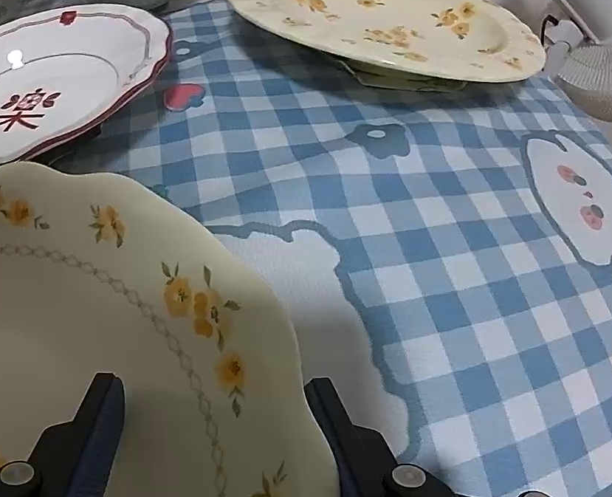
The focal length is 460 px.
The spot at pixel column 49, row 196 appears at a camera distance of 13.3 centimetres.
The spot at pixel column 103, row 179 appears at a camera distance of 13.1 centimetres.
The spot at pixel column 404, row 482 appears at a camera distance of 7.6 centimetres.
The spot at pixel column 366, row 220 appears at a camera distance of 17.9 centimetres.
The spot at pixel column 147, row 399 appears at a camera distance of 11.3 centimetres.
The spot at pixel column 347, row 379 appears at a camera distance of 13.8 centimetres.
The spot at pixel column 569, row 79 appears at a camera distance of 56.4 centimetres.
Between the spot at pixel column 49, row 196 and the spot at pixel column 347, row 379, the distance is 11.4 centimetres.
